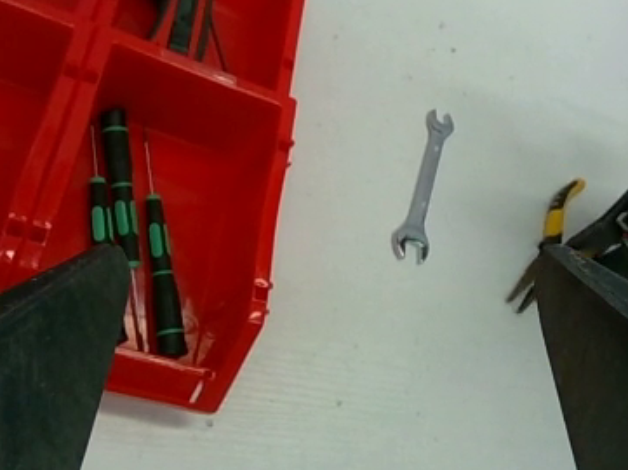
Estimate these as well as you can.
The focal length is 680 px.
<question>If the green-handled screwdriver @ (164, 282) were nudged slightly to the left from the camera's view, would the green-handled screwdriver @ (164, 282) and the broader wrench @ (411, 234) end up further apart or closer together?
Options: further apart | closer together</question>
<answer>further apart</answer>
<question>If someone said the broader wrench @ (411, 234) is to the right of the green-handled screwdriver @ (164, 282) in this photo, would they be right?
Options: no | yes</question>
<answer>yes</answer>
